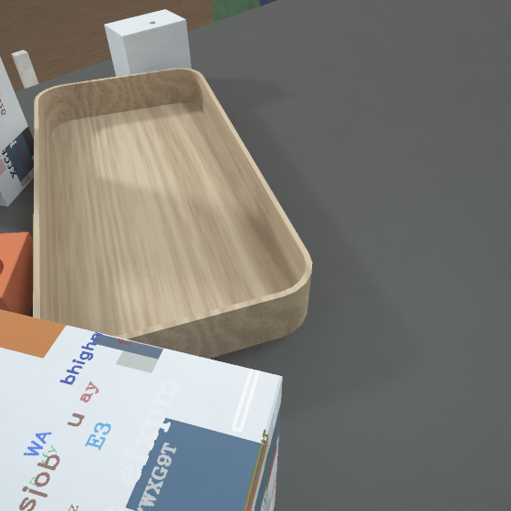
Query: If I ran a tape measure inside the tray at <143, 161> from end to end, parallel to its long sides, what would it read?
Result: 32.8 cm
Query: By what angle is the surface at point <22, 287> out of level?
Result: 90 degrees
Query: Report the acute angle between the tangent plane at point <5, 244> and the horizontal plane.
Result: 0 degrees
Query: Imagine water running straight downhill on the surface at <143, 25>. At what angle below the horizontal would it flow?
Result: 1 degree
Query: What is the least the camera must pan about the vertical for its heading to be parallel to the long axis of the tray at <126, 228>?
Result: 18 degrees
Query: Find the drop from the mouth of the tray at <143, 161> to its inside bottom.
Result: 3.8 cm
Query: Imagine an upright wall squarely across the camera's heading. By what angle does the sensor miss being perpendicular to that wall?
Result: 45 degrees
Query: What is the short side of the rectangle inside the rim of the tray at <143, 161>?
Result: 16.0 cm
